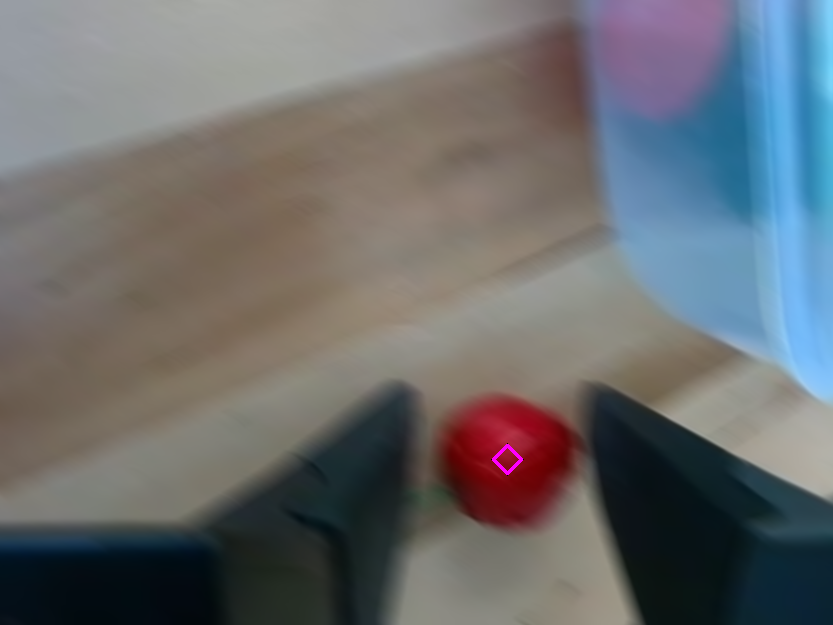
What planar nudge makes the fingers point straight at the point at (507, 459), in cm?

left by 0.1 cm, down by 0.4 cm

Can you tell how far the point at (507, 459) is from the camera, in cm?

10.3 cm

